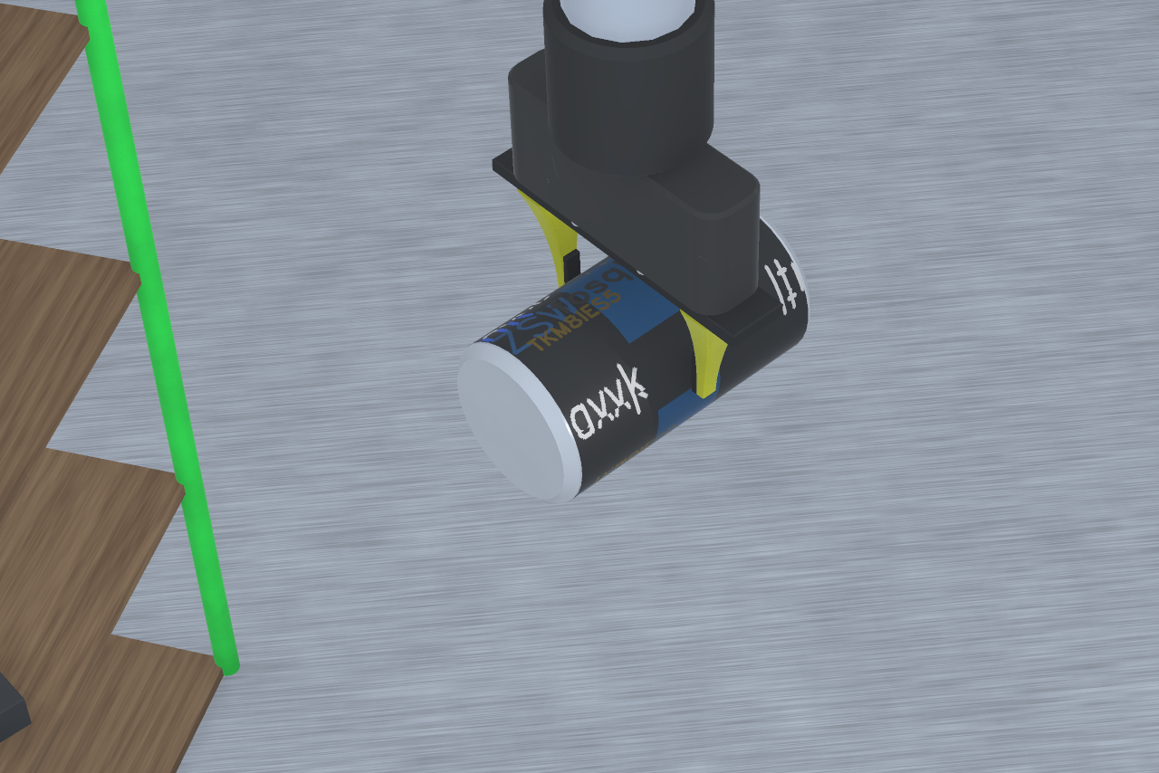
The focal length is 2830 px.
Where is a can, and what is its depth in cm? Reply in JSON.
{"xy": [607, 372], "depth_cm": 99.3}
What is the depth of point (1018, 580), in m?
2.074
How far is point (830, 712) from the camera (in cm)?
199.5
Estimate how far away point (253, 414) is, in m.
2.229
